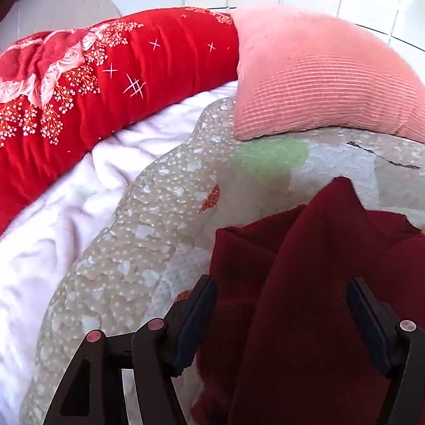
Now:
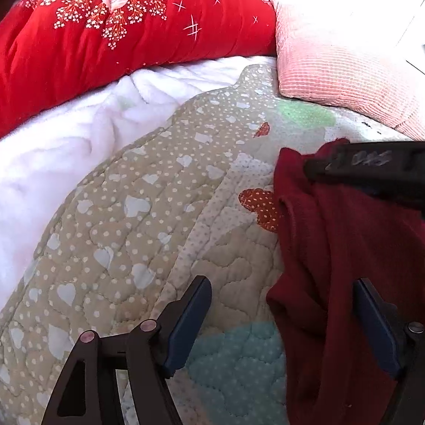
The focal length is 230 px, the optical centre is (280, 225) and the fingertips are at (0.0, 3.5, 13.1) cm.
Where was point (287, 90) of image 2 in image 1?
[243, 133]
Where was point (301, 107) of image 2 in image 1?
[264, 148]
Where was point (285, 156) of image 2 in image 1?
[220, 241]
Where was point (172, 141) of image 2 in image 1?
[115, 244]
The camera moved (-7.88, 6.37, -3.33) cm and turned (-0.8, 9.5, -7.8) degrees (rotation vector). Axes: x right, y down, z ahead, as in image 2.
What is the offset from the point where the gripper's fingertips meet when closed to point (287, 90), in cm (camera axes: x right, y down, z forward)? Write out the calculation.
Same point in image 1: (243, 133)
Lens distortion: large, but it mostly cancels out here
Corrected for the turn = (243, 133) rotated by (0.8, -9.5, 7.8) degrees = (216, 119)
Shift in x = 216 - 287 = -71 px
Pixels from centre = 216 - 280 = -64 px
Depth = (focal length * move right - pixels from centre * move ahead) / shift = (230 * (-7.88) - (-64) * (-3.33)) / (-71) = (-1812.4 - 213.12) / (-71) = -2025.52 / (-71) = 28.5 cm
Right of the camera ≈ 1.0 cm
Down from the camera ≈ -18.9 cm
Offset = (right, down, depth) - fingertips = (1.0, -18.9, 28.5) - (0.0, 3.5, 13.1) = (1.0, -22.4, 15.4) cm
Would the fingertips close on that exact spot? no
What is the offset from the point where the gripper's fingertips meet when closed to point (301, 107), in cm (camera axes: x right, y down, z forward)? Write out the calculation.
Same point in image 1: (264, 148)
Lens distortion: large, but it mostly cancels out here
Corrected for the turn = (264, 148) rotated by (0.8, -9.5, 7.8) degrees = (236, 139)
Shift in x = 236 - 301 = -65 px
Pixels from centre = 236 - 280 = -44 px
Depth = (focal length * move right - pixels from centre * move ahead) / shift = (230 * (-7.88) - (-44) * (-3.33)) / (-65) = (-1812.4 - 146.52) / (-65) = -1958.92 / (-65) = 30.1 cm
Right of the camera ≈ 3.0 cm
Down from the camera ≈ -17.0 cm
Offset = (right, down, depth) - fingertips = (3.0, -17.0, 30.1) - (0.0, 3.5, 13.1) = (3.0, -20.5, 17.0) cm
Would the fingertips close on that exact spot? no
